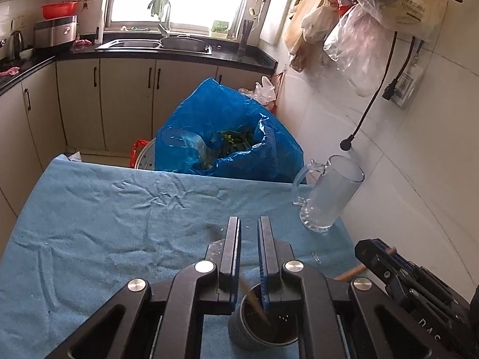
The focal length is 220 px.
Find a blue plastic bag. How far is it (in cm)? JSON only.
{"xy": [188, 143], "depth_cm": 65.8}
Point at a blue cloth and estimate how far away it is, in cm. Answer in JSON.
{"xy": [94, 228], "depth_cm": 30.5}
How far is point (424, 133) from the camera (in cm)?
38.1
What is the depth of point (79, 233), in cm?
28.4
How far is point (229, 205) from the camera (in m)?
0.443
